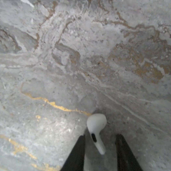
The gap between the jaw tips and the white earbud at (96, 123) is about 1.6 centimetres.
